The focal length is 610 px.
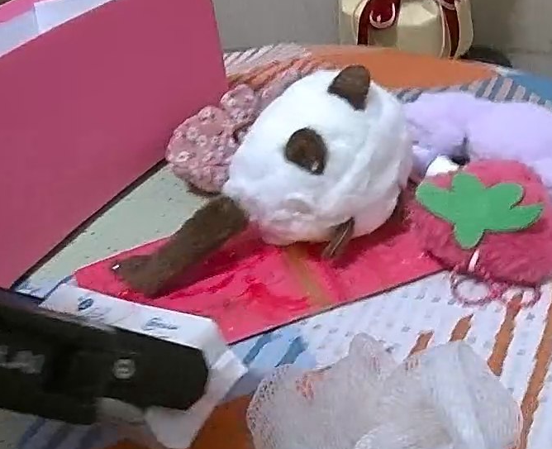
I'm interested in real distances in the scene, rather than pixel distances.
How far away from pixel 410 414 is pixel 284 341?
12.5 cm

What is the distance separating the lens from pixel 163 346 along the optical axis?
6.35 inches

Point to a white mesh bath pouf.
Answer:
[386,421]

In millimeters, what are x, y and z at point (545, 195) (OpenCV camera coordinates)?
(112, -15, 243)

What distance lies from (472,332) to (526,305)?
0.028 meters

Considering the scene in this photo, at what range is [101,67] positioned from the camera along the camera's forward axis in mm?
333

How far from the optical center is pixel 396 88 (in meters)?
0.459

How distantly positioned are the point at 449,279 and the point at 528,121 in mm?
107

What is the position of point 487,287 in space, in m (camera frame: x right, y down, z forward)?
(0.089, 0.025, 0.250)

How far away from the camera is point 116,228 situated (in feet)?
1.116

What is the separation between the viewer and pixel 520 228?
0.757 ft

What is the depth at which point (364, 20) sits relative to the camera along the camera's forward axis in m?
0.830

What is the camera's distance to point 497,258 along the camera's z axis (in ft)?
0.776

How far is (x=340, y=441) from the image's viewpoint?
119 millimetres

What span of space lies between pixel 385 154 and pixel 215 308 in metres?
0.097

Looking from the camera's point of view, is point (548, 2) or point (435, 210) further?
point (548, 2)

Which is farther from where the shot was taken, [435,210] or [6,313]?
[435,210]

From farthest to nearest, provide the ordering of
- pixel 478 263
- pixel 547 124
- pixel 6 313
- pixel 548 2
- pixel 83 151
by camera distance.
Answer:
1. pixel 548 2
2. pixel 83 151
3. pixel 547 124
4. pixel 478 263
5. pixel 6 313
